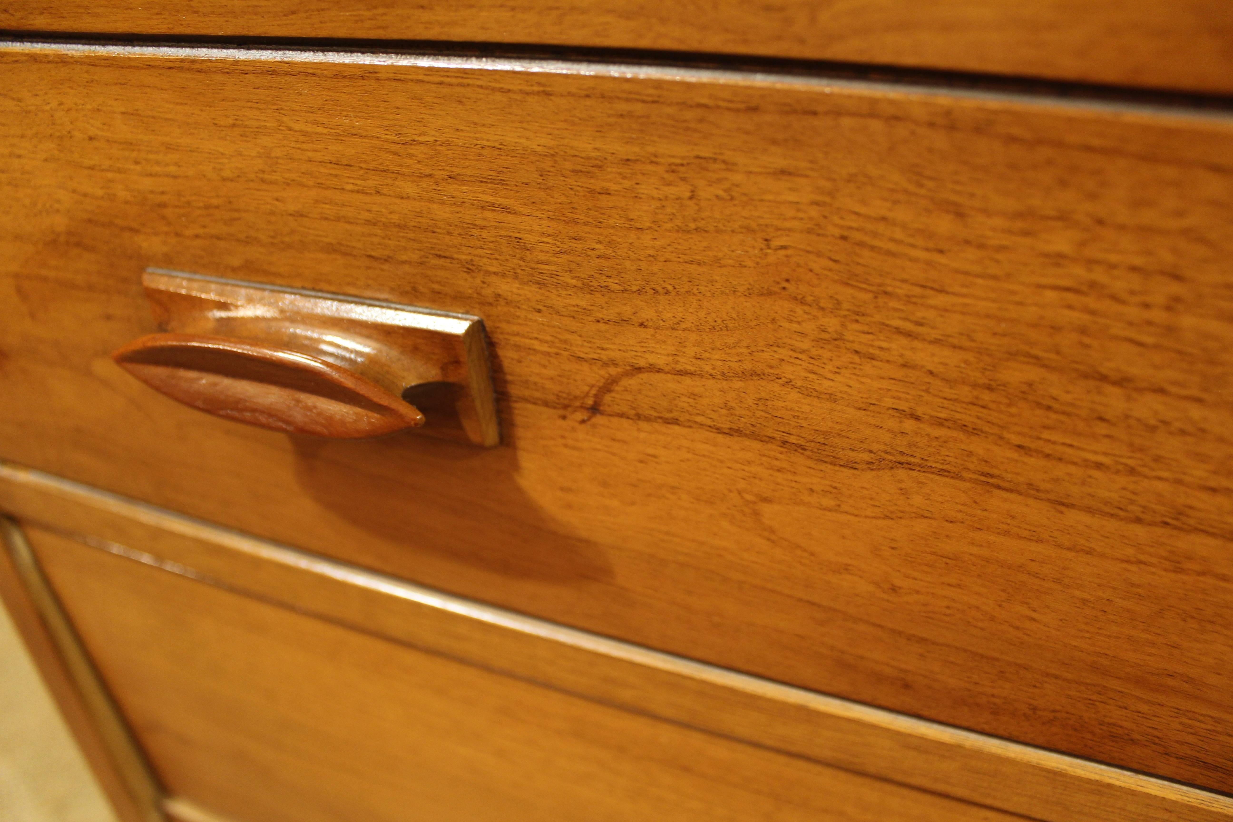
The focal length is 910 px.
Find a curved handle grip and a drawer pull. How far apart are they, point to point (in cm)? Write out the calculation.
Curved handle grip: at (266, 386), depth ≈ 23.7 cm
Drawer pull: at (312, 361), depth ≈ 22.1 cm
Gap across the image ≈ 1.8 cm
Depth gap = 23.7 - 22.1 = 1.6 cm
Distance = √(gap across the image² + depth gap²) = √(1.8² + 1.6²) = 2.4 cm
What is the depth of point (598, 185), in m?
0.20
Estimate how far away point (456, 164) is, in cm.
21.0
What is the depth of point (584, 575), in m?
0.26
